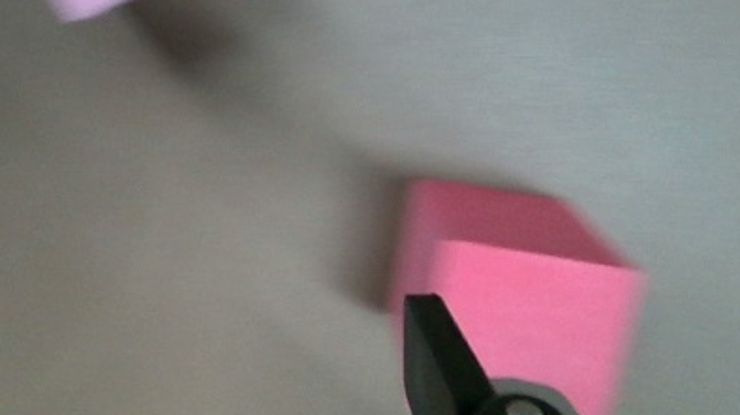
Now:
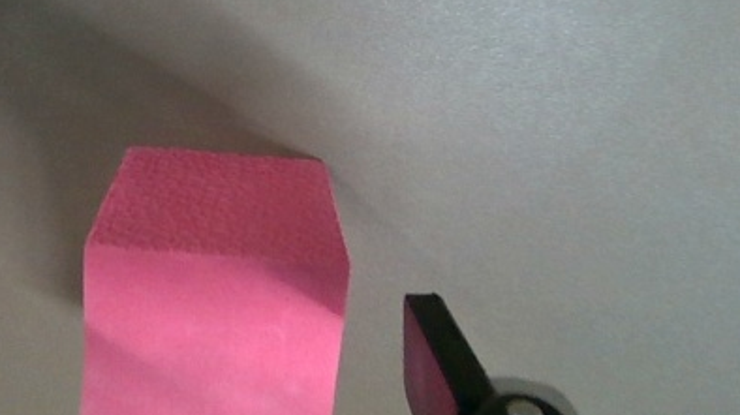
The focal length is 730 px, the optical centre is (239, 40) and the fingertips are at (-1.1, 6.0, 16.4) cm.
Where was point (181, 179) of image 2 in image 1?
[470, 204]
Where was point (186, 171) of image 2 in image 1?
[475, 198]
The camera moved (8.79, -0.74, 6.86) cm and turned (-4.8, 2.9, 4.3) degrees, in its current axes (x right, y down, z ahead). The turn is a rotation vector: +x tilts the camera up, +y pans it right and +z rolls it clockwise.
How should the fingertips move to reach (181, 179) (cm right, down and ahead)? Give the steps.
Same point in image 1: (470, 204)
Lens distortion: small
Without the rotation = (470, 204) rotated by (4.8, -2.9, -4.3) degrees = (436, 123)
Disparity in x = 436 − 181 = 255 px
Pixels from centre = 436 − 239 = 197 px
Depth = (focal length × move right − pixels from centre × move ahead) ÷ disparity = (730 × 8.79 − 197 × 6.86) ÷ 255 = (6416.7 − 1351.42) ÷ 255 = 5065.28 ÷ 255 = 19.9 cm
Right of the camera = (x − centre x) × depth ÷ focal length = (181 − 239) × 19.9 ÷ 730 = -1.6 cm
Down from the camera = (y − centre y) × depth ÷ focal length = (179 − 40) × 19.9 ÷ 730 = 3.8 cm
Offset = (right, down, depth) − fingertips = (-1.6, 3.8, 19.9) − (-1.1, 6.0, 16.4) = (-0.5, -2.2, 3.5) cm
Would closing now pinch that exact spot? no
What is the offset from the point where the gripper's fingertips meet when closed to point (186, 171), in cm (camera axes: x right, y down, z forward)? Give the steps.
Same point in image 1: (475, 198)
Lens distortion: small
Without the rotation = (475, 198) rotated by (4.8, -2.9, -4.3) degrees = (441, 117)
Disparity in x = 441 − 186 = 255 px
Pixels from centre = 441 − 239 = 202 px
Depth = (focal length × move right − pixels from centre × move ahead) ÷ disparity = (730 × 8.79 − 202 × 6.86) ÷ 255 = (6416.7 − 1385.72) ÷ 255 = 5030.98 ÷ 255 = 19.7 cm
Right of the camera = (x − centre x) × depth ÷ focal length = (186 − 239) × 19.7 ÷ 730 = -1.4 cm
Down from the camera = (y − centre y) × depth ÷ focal length = (171 − 40) × 19.7 ÷ 730 = 3.5 cm
Offset = (right, down, depth) − fingertips = (-1.4, 3.5, 19.7) − (-1.1, 6.0, 16.4) = (-0.3, -2.5, 3.3) cm
Would closing now pinch that exact spot? no
